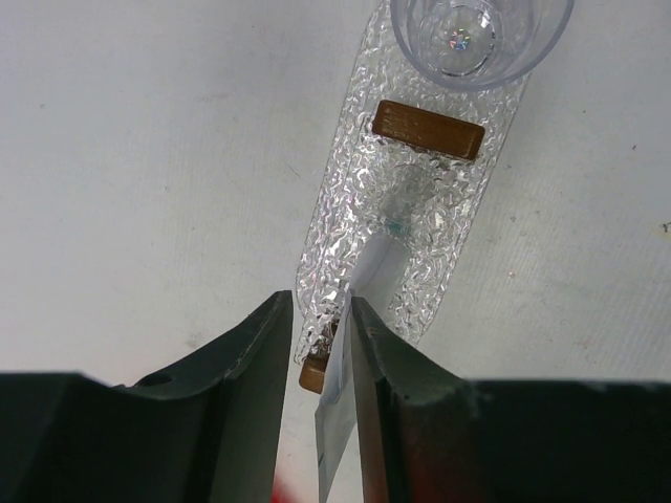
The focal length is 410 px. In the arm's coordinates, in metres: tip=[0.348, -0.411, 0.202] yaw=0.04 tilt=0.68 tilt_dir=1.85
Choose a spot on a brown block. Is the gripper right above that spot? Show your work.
Brown block: at (446, 135)
Going straight down, the gripper lands at: (373, 228)
Gap right in the image ≈ 0.047 m
Gap up in the image ≈ 0.064 m
Image right, in the arm's axes = (cos(yaw), sin(yaw)) = (cos(0.04), sin(0.04)) = (0.999, 0.040)
Image up, in the arm's axes = (-sin(yaw), cos(yaw)) = (-0.040, 0.999)
Move = gap right × image right + gap up × image up = 0.047 × (0.999, 0.040) + 0.064 × (-0.040, 0.999) = (0.044, 0.066) m
Goal = tip + move = (0.348, -0.411) + (0.044, 0.066) = (0.392, -0.345) m
Length of the move = √(0.044² + 0.066²) = 0.079 m
Lined up (within 0.02 m)? 0.079 ≥ 0.02, so no
